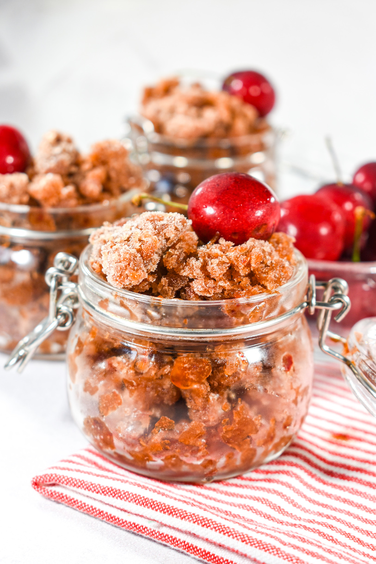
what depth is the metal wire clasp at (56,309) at 31.2 cm
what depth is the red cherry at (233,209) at 28.3 cm
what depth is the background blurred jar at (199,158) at 44.4 cm
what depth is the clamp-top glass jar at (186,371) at 27.0 cm
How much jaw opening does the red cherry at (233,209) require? 3.0 cm
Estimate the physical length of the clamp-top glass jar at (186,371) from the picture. 12.0 cm
